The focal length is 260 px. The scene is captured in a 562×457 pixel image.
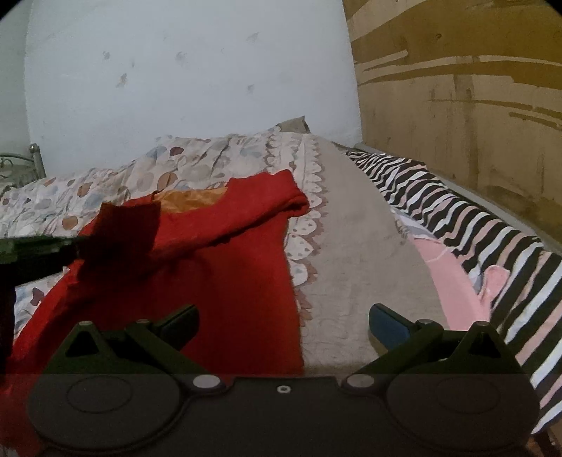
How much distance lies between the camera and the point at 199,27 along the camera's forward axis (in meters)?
1.08

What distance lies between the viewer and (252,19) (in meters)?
1.09

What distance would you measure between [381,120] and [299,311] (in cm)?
121.3

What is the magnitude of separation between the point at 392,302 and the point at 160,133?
1.59m

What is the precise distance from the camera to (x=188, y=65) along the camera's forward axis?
1193mm

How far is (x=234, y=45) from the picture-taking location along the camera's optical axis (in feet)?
3.82

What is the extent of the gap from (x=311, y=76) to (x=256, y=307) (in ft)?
4.84

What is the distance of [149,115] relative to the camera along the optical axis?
51.10 inches

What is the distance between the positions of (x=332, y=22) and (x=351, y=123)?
0.66m

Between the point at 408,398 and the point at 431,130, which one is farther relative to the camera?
the point at 431,130

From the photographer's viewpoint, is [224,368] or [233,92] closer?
[224,368]

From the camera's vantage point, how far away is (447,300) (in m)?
0.23

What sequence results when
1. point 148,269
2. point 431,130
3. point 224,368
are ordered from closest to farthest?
point 224,368
point 148,269
point 431,130

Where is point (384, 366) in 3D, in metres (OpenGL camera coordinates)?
(0.028, -0.034, -0.064)

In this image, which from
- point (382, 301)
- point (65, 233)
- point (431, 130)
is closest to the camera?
point (382, 301)

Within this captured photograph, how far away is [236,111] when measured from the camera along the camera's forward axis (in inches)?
53.13

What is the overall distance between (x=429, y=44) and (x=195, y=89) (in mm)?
1225

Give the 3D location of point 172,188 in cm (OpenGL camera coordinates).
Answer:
(-25.4, 12.3, -55.0)

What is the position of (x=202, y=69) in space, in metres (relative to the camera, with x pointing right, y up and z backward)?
(-0.468, 0.987, -1.214)

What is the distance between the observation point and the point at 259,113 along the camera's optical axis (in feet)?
4.47

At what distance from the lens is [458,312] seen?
0.21 m

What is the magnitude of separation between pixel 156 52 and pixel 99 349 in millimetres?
1726

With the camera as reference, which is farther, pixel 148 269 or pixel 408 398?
pixel 148 269
